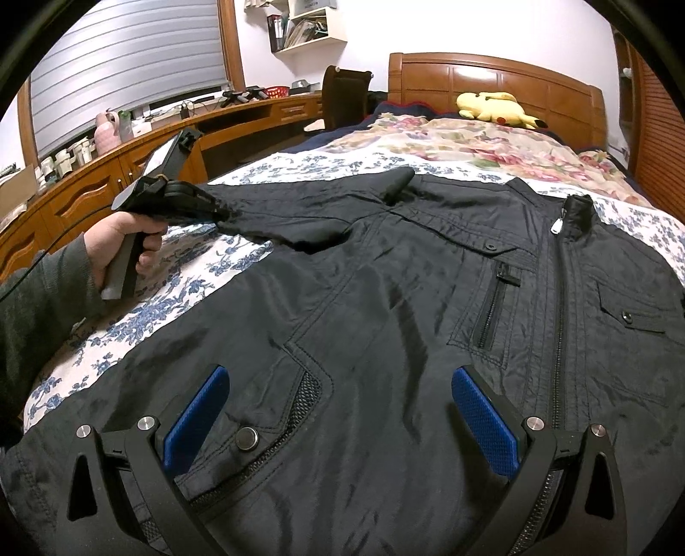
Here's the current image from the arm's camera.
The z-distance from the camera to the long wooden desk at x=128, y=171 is 27.5 in.
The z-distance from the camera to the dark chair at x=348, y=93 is 41.4 in.
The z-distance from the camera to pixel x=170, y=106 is 40.4 in.
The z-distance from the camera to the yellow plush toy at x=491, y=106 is 38.1 in.
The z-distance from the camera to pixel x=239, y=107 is 40.0 in.
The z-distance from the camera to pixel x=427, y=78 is 46.3 in.
